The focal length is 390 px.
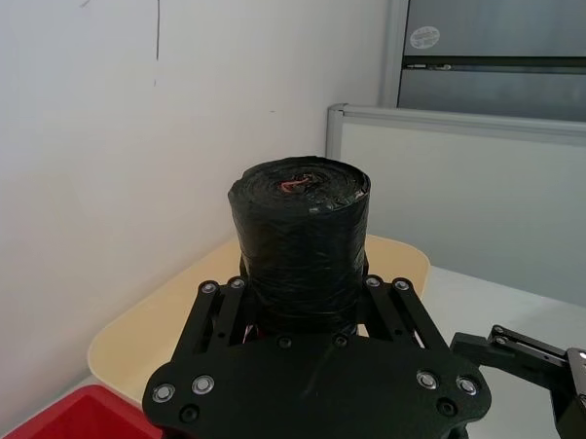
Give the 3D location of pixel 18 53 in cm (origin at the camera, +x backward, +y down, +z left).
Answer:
(-25.3, -11.2, 18.4)

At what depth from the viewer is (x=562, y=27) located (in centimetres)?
65.2

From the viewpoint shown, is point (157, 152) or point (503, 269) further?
point (503, 269)

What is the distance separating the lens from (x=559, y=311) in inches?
18.85

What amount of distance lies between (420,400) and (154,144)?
34.0cm

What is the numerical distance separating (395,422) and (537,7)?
31.84 inches

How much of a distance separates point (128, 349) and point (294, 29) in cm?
44.0

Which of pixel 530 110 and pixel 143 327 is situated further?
pixel 530 110

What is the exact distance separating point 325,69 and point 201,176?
0.311 metres

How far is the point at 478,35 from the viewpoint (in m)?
0.718

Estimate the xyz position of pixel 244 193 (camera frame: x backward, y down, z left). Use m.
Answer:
(-0.137, -0.009, 0.017)

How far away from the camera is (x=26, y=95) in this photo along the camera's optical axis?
26.5 cm

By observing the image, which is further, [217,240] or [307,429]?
[217,240]

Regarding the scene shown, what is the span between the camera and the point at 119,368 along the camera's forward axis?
333mm

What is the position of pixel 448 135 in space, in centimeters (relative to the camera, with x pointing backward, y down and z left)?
(-59.3, -13.0, -24.2)

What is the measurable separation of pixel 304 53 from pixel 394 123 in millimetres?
188

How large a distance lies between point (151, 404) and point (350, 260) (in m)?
0.078

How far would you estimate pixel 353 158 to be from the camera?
0.694 m

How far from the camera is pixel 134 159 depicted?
1.174 feet

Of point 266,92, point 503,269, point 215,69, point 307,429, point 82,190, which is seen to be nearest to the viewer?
point 307,429

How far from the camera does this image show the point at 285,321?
0.145 m

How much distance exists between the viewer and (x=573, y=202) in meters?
0.545

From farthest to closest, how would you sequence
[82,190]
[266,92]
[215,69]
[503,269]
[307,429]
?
[503,269] → [266,92] → [215,69] → [82,190] → [307,429]
